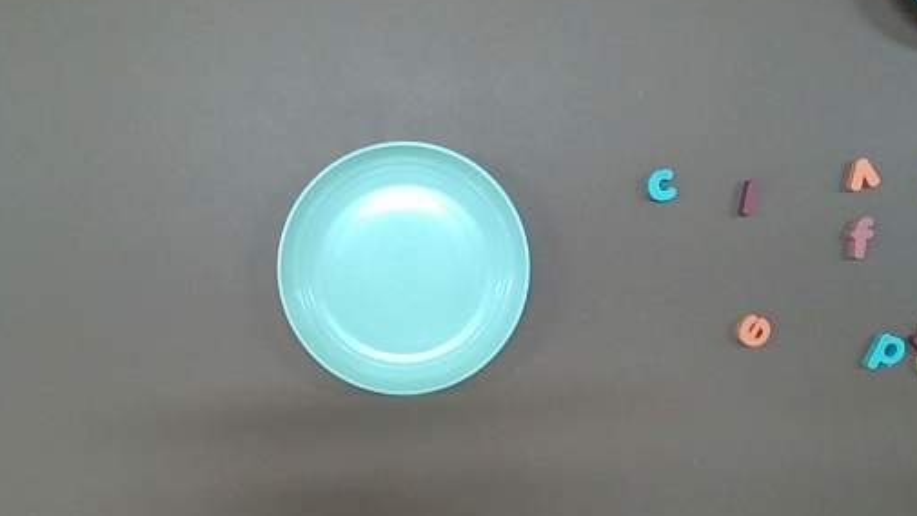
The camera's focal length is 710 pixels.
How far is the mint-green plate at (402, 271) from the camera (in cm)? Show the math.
Actual size ≈ 19.5 cm
Opposite edges: (404, 142), (404, 393)
Size in pixels = 393 − 142 = 251 px
Depth = focal length × actual size ÷ size in pixels = 710 × 19.5 ÷ 251 = 55.2 cm
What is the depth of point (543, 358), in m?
0.59
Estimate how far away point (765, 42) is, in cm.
54.8
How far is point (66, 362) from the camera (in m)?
0.59
